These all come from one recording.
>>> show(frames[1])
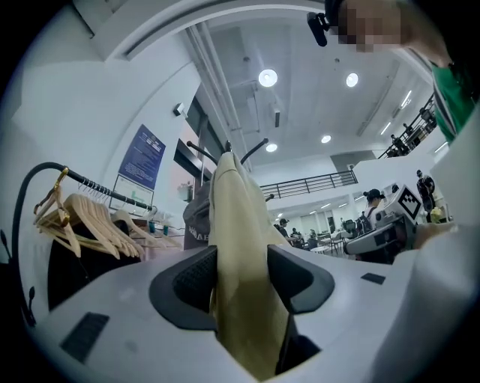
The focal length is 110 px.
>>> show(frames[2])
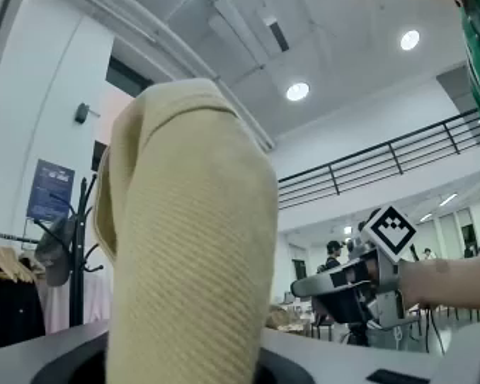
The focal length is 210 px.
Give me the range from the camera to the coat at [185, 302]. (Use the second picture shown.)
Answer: Looks like 0.05 m.
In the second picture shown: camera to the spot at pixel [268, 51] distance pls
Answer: About 4.41 m.
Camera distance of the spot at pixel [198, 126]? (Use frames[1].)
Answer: 2.75 m, roughly.
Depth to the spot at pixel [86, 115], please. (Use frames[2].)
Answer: Its depth is about 1.54 m.
